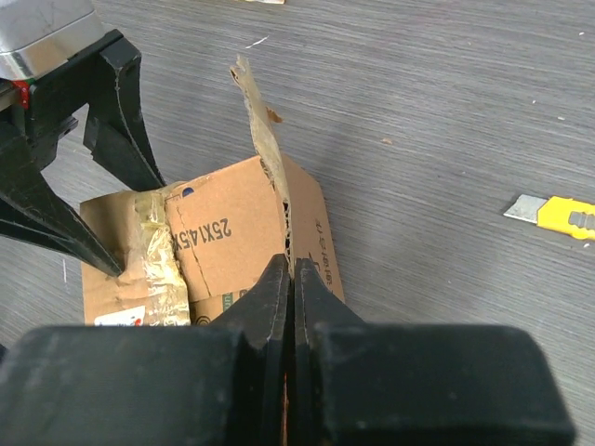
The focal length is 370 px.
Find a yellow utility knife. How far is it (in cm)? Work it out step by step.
Pixel: (559, 214)
Edges: (548, 229), (557, 197)
Size in pixels = √((557 - 548)² + (229 - 197)²) = 33 px
Physical size ≈ 2.2 cm
Distance = focal length × physical size / size in pixels = 370 × 2.2 / 33 = 24.7 cm
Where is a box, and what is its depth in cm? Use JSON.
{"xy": [255, 209], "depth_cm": 21.5}
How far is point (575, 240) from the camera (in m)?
0.244
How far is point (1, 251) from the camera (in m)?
0.392
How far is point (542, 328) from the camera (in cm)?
24.3
